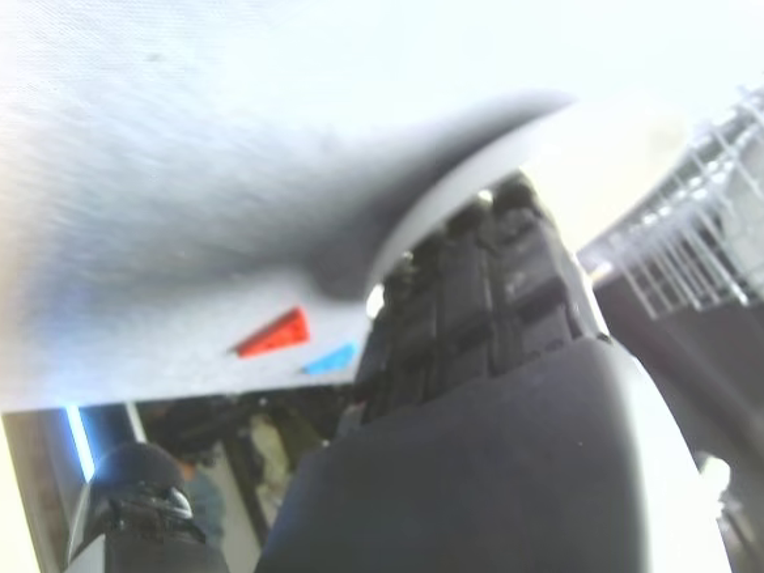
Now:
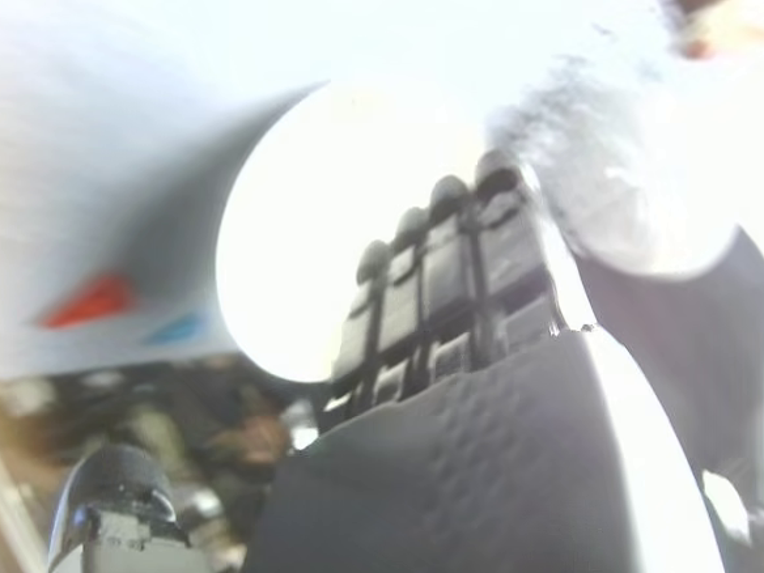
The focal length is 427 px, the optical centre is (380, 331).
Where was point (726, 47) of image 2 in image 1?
out of view
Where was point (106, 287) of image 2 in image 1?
[295, 322]
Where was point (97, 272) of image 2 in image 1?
[290, 309]
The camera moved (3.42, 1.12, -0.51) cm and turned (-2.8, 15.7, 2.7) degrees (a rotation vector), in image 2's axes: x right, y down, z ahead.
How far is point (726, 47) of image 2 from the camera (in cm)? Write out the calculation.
Match in image 1: out of view, so can't triangulate
Depth by eye ≈ 24.1 cm
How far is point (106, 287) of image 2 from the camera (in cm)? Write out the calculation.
Match in image 1: (295, 322)
Lens distortion: small
With the camera's turn undone = (295, 322) rotated by (2.8, -15.7, -2.7) degrees = (162, 306)
Parallax in x = 162 - 106 = 56 px
Pixels from centre = 162 - 380 = -218 px
Depth = (focal length * move right - pixels from centre * move ahead) / parallax = (427 * 3.42 - (-218) * (-0.51)) / 56 = (1460.34 - 111.18) / 56 = 1349.16 / 56 = 24.1 cm
